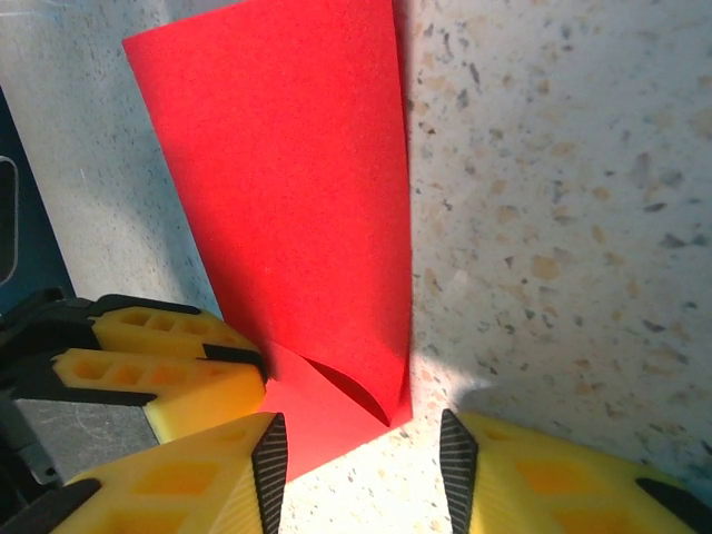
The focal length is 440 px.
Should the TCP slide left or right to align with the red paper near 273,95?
To center on the red paper near 273,95, the arm must translate left.
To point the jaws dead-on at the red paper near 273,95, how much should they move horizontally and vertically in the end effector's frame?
The sideways and vertical offset from the gripper's axis to the red paper near 273,95 is 22 mm to the left and 64 mm up.
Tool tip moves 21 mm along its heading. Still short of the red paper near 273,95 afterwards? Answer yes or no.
Yes
